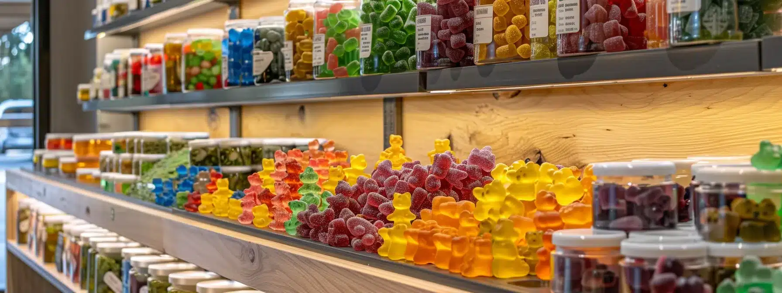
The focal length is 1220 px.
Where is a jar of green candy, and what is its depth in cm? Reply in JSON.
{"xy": [203, 59], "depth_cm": 250.4}
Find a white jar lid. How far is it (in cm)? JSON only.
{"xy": [633, 168], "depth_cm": 128.2}
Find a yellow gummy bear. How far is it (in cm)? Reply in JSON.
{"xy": [507, 251], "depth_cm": 140.9}
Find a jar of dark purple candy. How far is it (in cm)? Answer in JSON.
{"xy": [634, 195], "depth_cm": 128.3}
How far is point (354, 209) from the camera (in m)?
1.675
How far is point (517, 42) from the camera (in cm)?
154.6
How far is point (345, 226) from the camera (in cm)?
164.7
